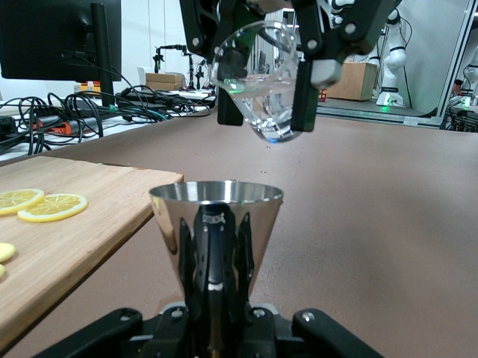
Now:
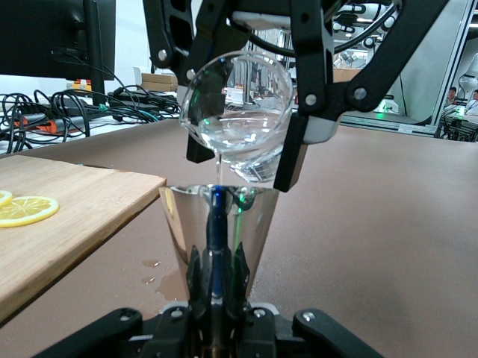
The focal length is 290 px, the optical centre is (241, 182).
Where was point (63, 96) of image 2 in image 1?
[76, 98]
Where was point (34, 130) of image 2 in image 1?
[50, 132]
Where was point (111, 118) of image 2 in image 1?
[121, 119]
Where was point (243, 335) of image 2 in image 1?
on the gripper
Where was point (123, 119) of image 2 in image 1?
[133, 119]
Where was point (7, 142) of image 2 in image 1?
[27, 144]
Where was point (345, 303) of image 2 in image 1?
[363, 286]
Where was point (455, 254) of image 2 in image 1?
[465, 240]
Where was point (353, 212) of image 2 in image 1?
[365, 203]
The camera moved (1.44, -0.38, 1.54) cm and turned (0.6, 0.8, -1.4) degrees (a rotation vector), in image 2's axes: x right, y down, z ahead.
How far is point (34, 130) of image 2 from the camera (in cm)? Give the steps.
Same point in image 1: (50, 132)
Lens distortion: small
With the camera's turn undone = (50, 132) rotated by (-0.6, -0.8, 1.4) degrees = (46, 130)
Parallax in x = 46 - 34 = 12 px
Pixels from centre = 46 - 241 = -195 px
Depth = (focal length * move right - pixels from centre * move ahead) / parallax = (290 * 1.44 - (-195) * 1.54) / 12 = (417.6 - (-300.3)) / 12 = 717.9 / 12 = 59.8 cm
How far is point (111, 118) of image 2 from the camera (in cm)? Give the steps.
Same point in image 1: (121, 119)
Lens distortion: small
With the camera's turn undone = (121, 119) rotated by (-0.6, -0.8, 1.4) degrees = (118, 119)
Parallax in x = 118 - 111 = 7 px, too small to triangulate
Depth by eye ≈ 90.5 cm
